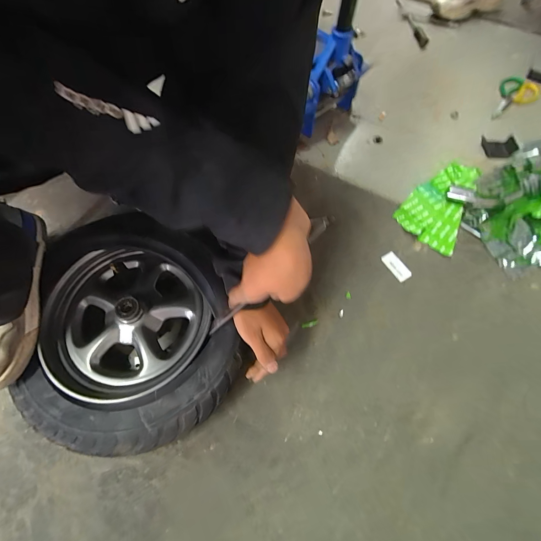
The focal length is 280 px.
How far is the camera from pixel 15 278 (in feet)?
1.049

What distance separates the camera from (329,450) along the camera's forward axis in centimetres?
43.6

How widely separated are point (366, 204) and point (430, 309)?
26.4 centimetres

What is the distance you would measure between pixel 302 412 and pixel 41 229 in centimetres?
52.9

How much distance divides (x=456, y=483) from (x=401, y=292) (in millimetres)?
307

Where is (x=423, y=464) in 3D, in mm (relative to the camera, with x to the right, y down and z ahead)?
(234, 296, 427)

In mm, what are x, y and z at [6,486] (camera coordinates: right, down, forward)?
(-390, 318, 412)

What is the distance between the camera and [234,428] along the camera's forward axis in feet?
1.458

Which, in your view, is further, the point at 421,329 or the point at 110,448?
the point at 421,329

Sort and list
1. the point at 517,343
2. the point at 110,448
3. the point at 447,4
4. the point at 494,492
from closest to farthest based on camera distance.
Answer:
1. the point at 110,448
2. the point at 494,492
3. the point at 517,343
4. the point at 447,4

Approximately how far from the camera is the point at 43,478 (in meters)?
0.416

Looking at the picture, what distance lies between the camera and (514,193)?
57.0cm

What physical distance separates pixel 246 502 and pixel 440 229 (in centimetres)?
61.5

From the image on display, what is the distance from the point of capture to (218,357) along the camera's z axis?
0.400 meters

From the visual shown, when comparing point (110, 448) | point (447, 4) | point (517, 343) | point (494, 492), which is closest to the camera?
point (110, 448)

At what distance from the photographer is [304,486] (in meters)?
0.415

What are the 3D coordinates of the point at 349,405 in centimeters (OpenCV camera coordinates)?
(12.9, 22.2, 45.9)

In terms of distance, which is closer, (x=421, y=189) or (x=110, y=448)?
(x=110, y=448)

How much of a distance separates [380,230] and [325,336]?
0.911 feet

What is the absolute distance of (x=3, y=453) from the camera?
429 millimetres

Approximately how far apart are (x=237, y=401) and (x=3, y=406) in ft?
1.257

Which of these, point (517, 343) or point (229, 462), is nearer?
point (229, 462)

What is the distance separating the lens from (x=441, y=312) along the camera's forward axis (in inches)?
21.03
